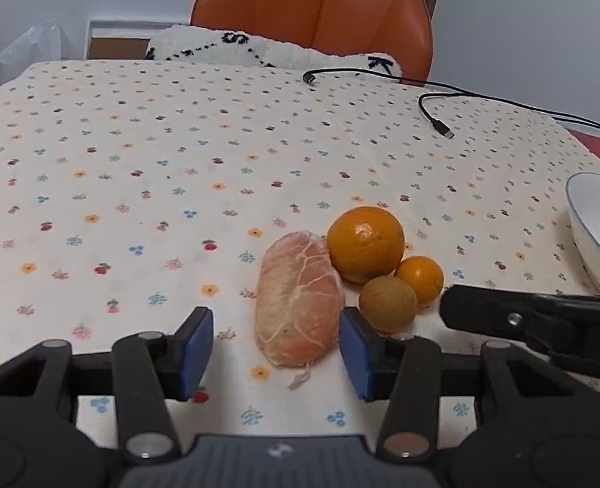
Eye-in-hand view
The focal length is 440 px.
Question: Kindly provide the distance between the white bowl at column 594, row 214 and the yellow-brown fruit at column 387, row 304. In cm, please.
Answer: About 25.3 cm.

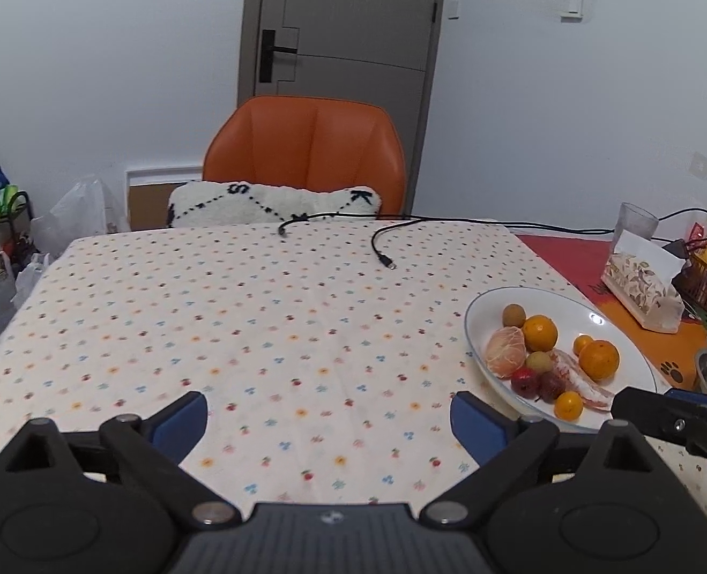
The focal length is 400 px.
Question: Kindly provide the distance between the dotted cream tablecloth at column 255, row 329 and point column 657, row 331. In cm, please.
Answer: About 53.8 cm.

